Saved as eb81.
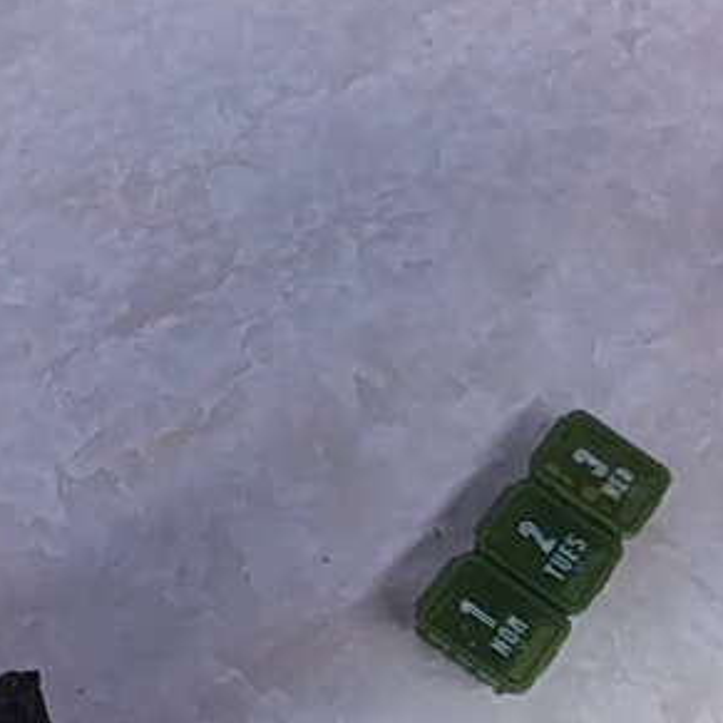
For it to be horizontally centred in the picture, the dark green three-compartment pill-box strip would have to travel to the left.
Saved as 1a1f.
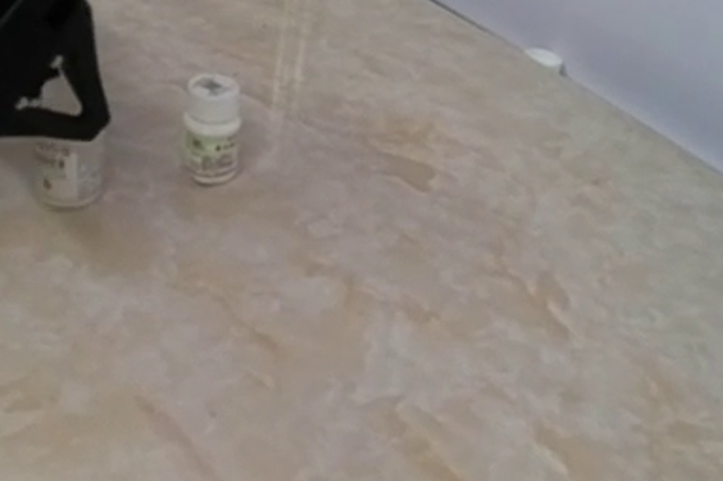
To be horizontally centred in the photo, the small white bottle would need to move right.
